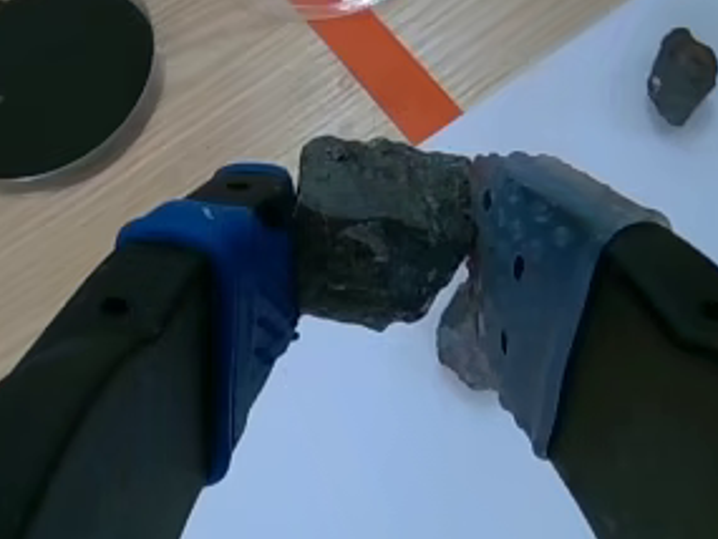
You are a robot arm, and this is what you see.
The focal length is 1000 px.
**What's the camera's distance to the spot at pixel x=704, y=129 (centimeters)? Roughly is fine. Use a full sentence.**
The range from the camera to the spot at pixel x=704, y=129 is 31 cm.

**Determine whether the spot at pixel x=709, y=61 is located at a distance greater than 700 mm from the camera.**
Nope

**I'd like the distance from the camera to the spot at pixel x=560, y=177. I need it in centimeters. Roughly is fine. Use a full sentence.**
The spot at pixel x=560, y=177 is at a depth of 13 cm.

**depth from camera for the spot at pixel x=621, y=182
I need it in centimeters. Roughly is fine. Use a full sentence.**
The z-distance from the camera to the spot at pixel x=621, y=182 is 31 cm.

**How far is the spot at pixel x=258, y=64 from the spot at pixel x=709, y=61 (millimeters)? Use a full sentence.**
The spot at pixel x=709, y=61 lies at a distance from the spot at pixel x=258, y=64 of about 142 mm.

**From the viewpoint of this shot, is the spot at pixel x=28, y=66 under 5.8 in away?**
Nope

